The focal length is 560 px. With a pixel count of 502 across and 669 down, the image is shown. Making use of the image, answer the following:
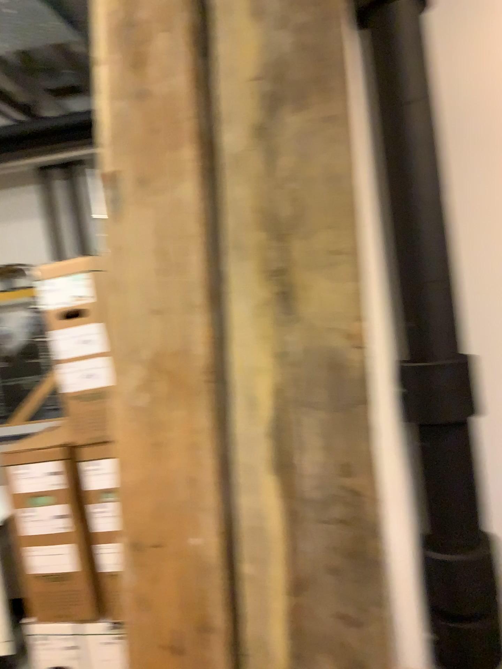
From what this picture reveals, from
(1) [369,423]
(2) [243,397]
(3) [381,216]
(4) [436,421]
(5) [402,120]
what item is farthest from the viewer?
(5) [402,120]

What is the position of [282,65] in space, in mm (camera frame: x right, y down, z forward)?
(63, -510, 1081)

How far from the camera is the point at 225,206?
111cm

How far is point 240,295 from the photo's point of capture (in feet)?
3.52

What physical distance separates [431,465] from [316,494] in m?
0.64

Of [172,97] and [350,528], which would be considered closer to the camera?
[350,528]

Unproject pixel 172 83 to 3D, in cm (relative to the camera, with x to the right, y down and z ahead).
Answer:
(-16, -52, 118)

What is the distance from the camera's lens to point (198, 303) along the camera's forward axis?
1.14 metres

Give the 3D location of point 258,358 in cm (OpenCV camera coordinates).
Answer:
(2, 6, 107)

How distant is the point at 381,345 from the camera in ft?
3.51

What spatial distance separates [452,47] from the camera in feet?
4.80

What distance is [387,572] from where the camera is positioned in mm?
1105

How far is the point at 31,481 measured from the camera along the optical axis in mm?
1870

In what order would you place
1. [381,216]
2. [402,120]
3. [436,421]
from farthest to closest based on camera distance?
[402,120]
[436,421]
[381,216]

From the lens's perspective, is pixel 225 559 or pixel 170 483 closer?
pixel 225 559

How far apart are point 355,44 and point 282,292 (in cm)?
50

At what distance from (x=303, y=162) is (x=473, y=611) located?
54.6 inches

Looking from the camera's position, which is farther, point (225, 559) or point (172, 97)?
point (172, 97)

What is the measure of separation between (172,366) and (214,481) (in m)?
0.26

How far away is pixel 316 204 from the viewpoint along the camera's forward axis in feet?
3.43

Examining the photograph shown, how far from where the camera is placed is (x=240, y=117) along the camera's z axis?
1101 millimetres

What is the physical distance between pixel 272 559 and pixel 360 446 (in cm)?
27

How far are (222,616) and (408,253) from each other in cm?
85
